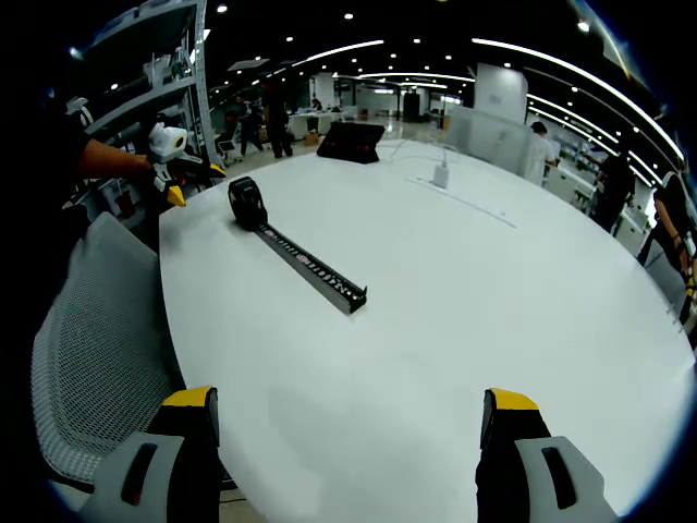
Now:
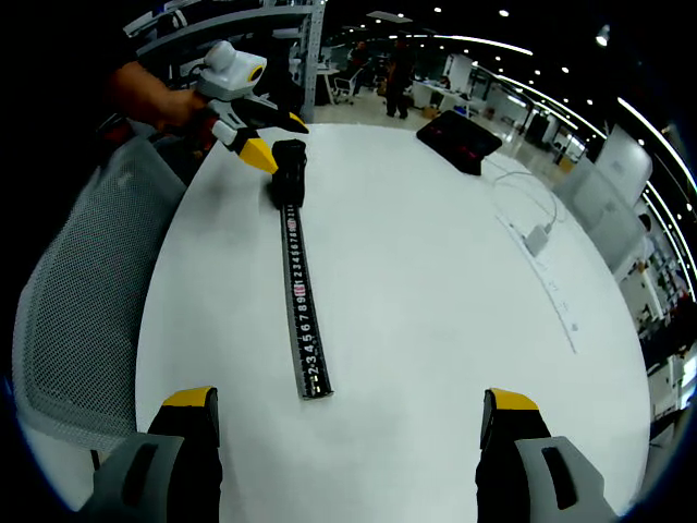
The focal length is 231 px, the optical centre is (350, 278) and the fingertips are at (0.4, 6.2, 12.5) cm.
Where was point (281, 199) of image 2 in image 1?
[251, 223]
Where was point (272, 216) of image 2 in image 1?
[249, 237]
